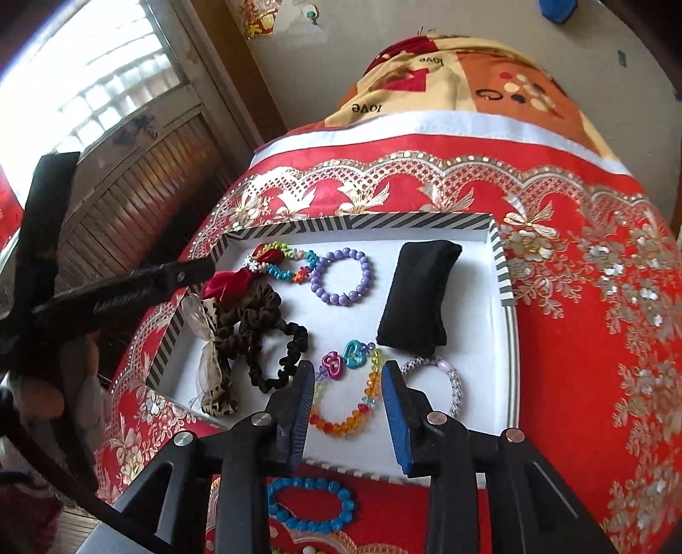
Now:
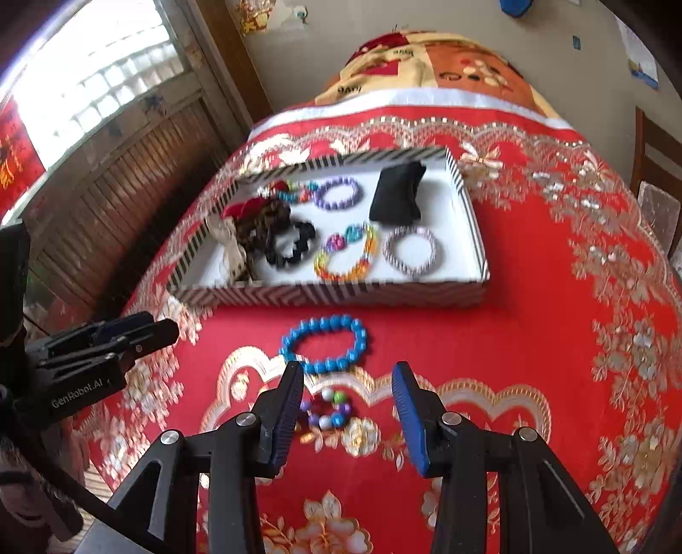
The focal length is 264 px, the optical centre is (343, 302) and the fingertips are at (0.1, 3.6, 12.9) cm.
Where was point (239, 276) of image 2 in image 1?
[217, 398]
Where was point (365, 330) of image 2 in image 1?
[354, 500]
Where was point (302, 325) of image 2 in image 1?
[286, 480]
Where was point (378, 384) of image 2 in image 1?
[361, 550]
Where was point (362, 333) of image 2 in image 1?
[350, 504]
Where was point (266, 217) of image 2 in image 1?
[250, 311]
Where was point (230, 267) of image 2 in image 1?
[207, 385]
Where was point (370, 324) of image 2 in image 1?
[361, 491]
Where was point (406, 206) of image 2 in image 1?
[427, 324]
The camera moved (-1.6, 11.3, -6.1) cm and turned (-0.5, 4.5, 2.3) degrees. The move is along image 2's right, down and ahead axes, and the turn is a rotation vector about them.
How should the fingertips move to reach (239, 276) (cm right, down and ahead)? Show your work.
In image 1: (217, 398)
Lens distortion: too large to triangulate
Depth by eye ≈ 25.2 cm
Right of the camera ≈ -10.5 cm
Down from the camera ≈ -2.7 cm
From the fingertips = (right, down, depth) - fingertips = (-10.5, -2.7, 25.2) - (0.1, 3.6, 12.9) = (-10.6, -6.3, 12.3) cm
Between the fingers? no
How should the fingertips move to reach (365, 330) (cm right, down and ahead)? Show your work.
In image 1: (354, 500)
Lens distortion: too large to triangulate
Depth by eye ≈ 20.6 cm
Right of the camera = (x - centre x) · depth / focal length = (365 - 343) · 20.6 / 264 = 1.7 cm
Down from the camera = (y - centre y) · depth / focal length = (330 - 302) · 20.6 / 264 = 2.2 cm
From the fingertips = (right, down, depth) - fingertips = (1.7, 2.2, 20.6) - (0.1, 3.6, 12.9) = (1.6, -1.4, 7.7) cm
Between the fingers? no
